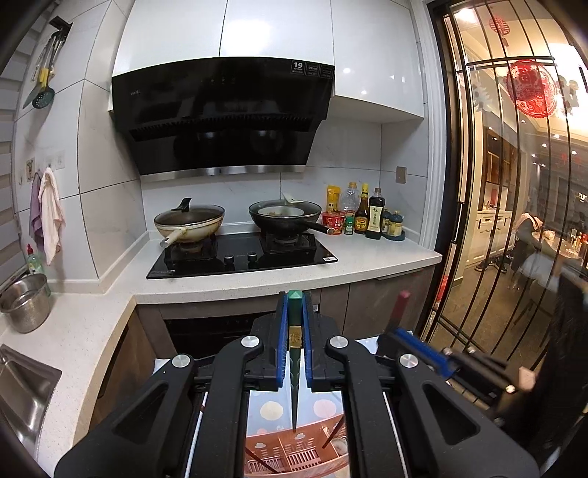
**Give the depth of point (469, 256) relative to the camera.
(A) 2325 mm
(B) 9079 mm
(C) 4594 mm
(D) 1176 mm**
A

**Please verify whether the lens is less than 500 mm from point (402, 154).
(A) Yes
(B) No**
B

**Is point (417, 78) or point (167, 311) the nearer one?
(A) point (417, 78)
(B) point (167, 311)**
B

